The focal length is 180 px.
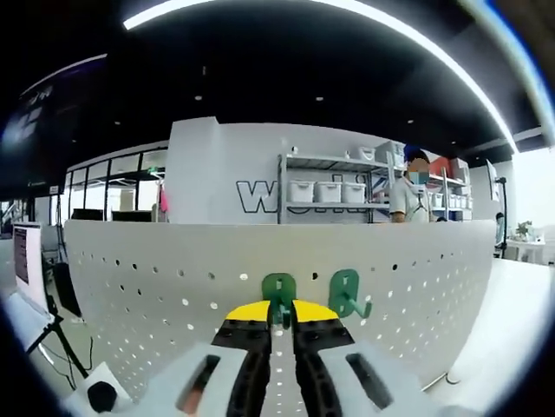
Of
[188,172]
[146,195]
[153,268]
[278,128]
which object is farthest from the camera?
[146,195]

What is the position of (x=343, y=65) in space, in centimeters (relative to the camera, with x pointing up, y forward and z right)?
(180.9, 158.1, 78.5)

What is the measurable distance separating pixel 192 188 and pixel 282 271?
2.62 meters

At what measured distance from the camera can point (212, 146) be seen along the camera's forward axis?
2460mm

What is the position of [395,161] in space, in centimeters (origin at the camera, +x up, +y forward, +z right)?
(80.3, 227.5, 175.3)

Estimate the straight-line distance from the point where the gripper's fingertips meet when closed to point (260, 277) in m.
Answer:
0.01

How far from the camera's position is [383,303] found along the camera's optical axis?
5.29 inches

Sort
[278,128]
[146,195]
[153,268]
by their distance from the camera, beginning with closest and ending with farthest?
1. [153,268]
2. [278,128]
3. [146,195]

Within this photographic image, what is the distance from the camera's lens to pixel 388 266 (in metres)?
0.13

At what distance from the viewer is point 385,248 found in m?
0.13

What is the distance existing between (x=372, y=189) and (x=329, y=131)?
1.24 metres

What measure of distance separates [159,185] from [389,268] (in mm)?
2719

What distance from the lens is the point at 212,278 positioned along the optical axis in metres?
0.12

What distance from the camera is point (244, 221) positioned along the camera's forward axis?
258.3 cm

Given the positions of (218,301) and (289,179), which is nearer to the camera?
(218,301)

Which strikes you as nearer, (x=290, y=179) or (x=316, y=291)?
(x=316, y=291)

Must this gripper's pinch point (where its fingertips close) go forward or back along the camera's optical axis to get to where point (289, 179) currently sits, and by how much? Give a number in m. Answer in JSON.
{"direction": "forward", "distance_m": 2.522}

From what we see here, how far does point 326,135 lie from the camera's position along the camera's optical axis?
2684 millimetres

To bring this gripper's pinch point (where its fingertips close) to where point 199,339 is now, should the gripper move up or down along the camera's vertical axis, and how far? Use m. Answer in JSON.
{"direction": "down", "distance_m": 0.060}

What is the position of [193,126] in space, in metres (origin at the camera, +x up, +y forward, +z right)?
(1.377, 2.412, -1.336)

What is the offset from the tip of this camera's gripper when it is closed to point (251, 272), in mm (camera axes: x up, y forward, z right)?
(9, 3, -17)

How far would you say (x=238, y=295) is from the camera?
0.416 ft

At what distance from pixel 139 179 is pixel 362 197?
3.94 m

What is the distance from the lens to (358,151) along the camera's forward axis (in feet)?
7.92

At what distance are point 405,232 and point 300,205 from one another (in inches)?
76.96

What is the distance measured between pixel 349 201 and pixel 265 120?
180.2cm
